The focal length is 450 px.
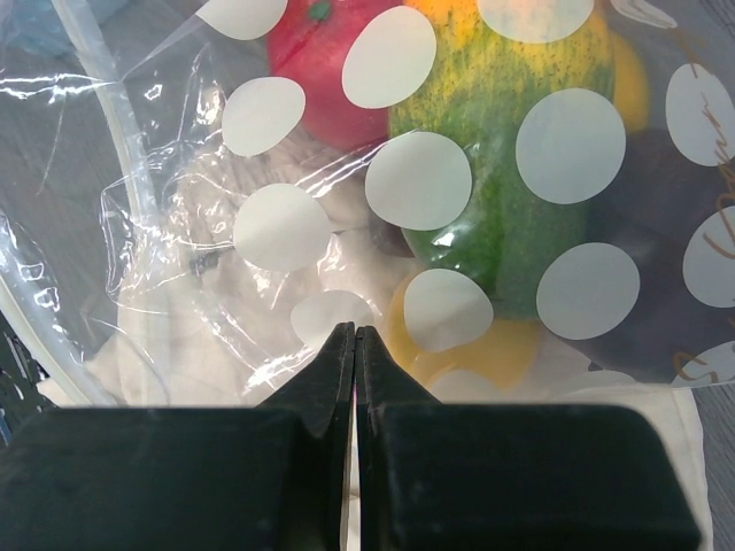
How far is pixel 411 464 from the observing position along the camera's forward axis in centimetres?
3.2

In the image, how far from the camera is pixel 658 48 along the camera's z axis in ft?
0.39

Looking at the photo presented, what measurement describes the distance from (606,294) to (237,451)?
123 millimetres

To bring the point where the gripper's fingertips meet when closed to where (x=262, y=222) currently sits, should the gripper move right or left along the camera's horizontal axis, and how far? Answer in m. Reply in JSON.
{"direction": "left", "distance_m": 0.028}

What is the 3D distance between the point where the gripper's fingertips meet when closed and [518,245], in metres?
0.06

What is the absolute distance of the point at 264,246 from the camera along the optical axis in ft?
0.45

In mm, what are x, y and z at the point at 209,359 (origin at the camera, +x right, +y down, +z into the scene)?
(-85, 44, 252)

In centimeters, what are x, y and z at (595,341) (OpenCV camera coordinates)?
(7.0, 1.8, 13.4)

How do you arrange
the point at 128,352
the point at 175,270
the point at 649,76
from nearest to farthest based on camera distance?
the point at 649,76 < the point at 175,270 < the point at 128,352

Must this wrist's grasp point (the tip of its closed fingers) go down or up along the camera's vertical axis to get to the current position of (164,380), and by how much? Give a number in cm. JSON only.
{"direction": "down", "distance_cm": 4.0}

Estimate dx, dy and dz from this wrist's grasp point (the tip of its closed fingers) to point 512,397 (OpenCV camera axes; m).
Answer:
(0.053, 0.022, 0.002)

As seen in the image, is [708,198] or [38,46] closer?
[708,198]

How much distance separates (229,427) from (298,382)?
0.06 m

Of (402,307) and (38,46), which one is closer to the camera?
(402,307)

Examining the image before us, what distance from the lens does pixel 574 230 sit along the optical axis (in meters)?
0.12

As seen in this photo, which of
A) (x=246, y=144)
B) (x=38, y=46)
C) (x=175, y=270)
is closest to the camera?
(x=246, y=144)

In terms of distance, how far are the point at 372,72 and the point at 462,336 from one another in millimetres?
81

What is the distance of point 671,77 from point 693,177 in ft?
0.09

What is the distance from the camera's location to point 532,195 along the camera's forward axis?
118 millimetres

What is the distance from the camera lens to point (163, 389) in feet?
0.85

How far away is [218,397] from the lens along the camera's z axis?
257mm

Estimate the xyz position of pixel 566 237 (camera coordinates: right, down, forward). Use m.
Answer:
(0.056, -0.012, 0.122)

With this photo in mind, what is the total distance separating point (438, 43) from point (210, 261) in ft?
0.52

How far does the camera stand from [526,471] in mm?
32

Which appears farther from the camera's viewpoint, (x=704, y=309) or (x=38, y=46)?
(x=38, y=46)

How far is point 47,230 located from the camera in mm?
329

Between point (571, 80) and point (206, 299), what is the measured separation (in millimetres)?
194
